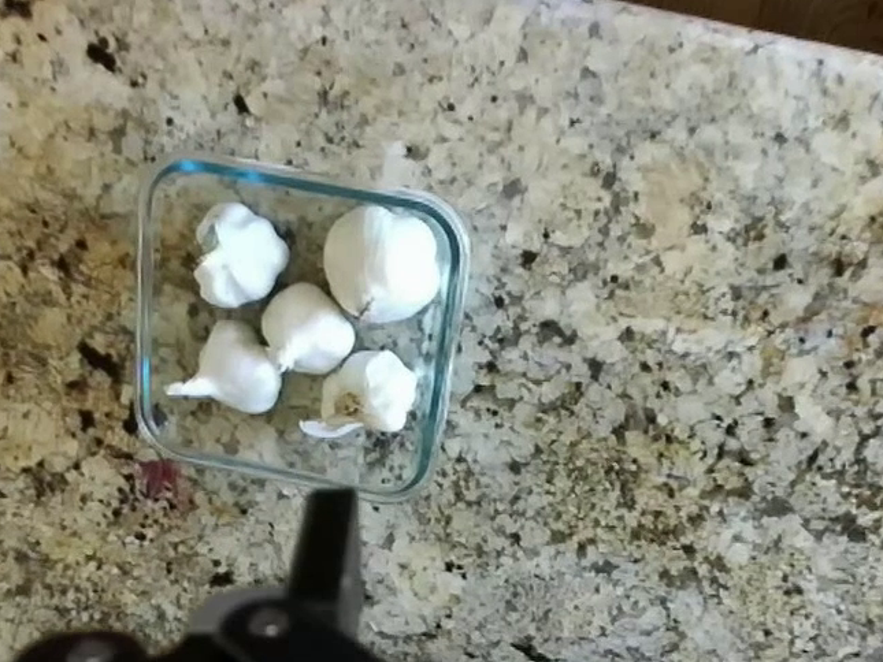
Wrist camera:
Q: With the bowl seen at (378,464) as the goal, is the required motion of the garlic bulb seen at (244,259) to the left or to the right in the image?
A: Right.
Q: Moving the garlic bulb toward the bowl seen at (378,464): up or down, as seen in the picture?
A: Down.
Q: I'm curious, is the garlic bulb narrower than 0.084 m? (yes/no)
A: Yes.
